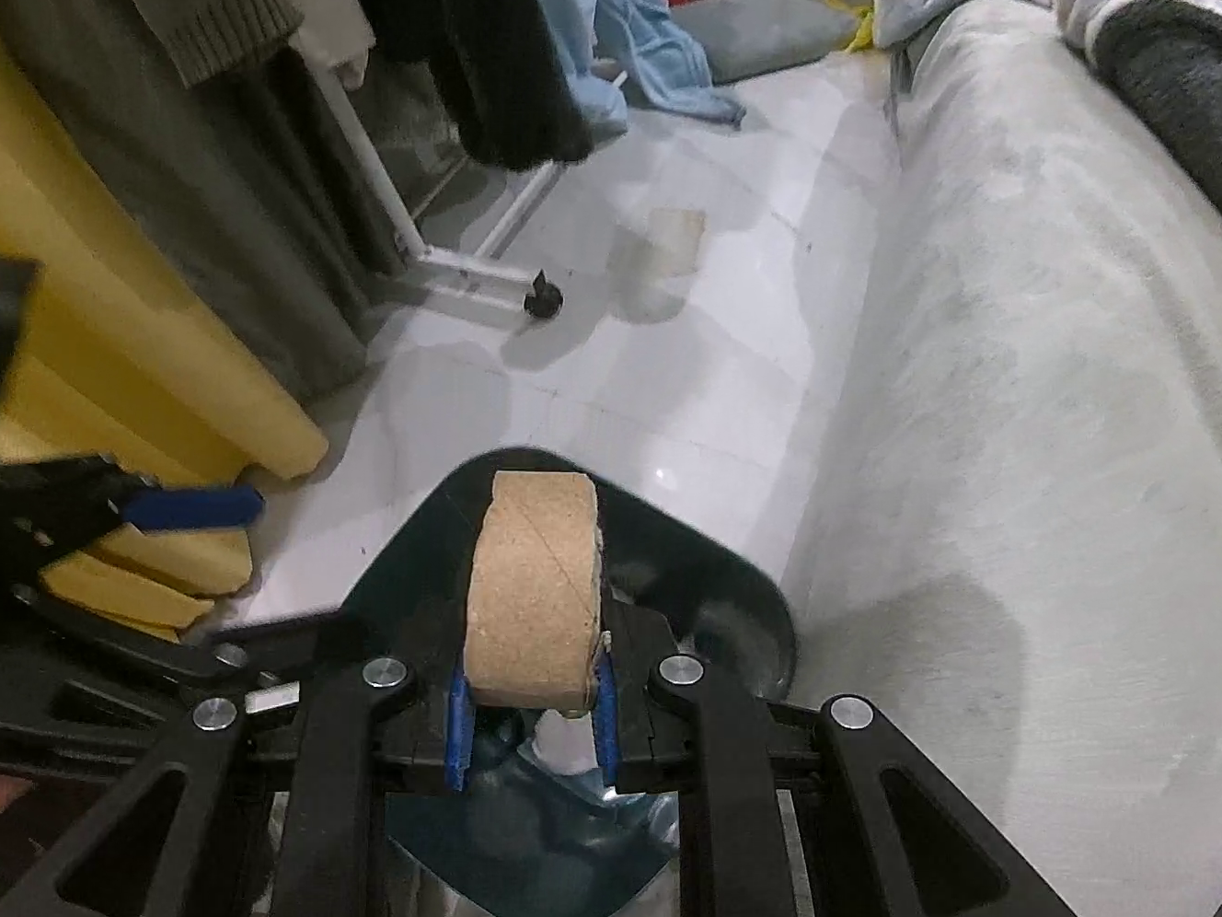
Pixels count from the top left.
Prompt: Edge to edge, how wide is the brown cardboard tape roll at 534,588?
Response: About 0.021 metres, judging by the image.

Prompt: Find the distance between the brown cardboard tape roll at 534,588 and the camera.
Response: Its depth is about 0.087 metres.

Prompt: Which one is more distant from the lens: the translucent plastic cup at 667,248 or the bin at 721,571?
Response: The translucent plastic cup is the farther one.

